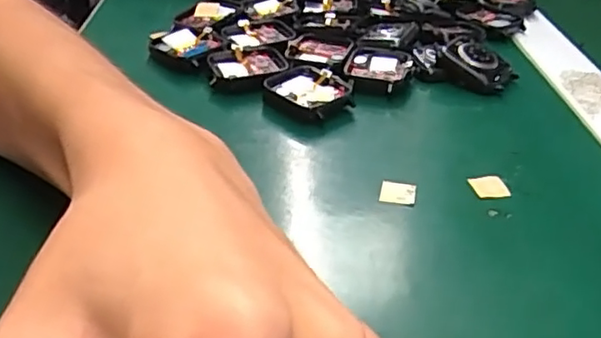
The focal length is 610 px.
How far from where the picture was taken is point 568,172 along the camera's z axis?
0.922ft

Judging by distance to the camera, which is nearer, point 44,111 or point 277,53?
point 44,111

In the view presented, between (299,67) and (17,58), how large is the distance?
0.489 feet

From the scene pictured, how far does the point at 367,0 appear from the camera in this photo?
0.443 metres

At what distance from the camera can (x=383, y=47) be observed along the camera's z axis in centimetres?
37.5

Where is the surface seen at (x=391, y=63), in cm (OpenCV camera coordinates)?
(5.5, -6.4, 36.3)

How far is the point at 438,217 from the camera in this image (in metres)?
0.260

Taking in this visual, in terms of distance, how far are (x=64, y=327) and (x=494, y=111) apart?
268mm

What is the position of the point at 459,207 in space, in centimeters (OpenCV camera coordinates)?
(7.0, 1.7, 26.3)

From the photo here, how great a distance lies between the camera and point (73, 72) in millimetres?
233

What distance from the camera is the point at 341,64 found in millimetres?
352

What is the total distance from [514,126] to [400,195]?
0.305ft

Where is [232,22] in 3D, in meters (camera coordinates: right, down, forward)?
(-0.045, -0.098, 0.409)

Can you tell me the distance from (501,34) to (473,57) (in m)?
0.072

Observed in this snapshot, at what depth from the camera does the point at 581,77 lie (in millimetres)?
365

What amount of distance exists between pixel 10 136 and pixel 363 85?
17.9cm

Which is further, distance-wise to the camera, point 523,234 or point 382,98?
point 382,98

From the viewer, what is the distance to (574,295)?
0.709ft

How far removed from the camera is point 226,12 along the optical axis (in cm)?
42.2

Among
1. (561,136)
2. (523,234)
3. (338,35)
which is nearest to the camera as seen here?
(523,234)

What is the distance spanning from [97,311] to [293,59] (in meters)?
0.256

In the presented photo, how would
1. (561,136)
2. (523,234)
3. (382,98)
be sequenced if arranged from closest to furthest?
(523,234) < (561,136) < (382,98)

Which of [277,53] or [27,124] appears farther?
[277,53]
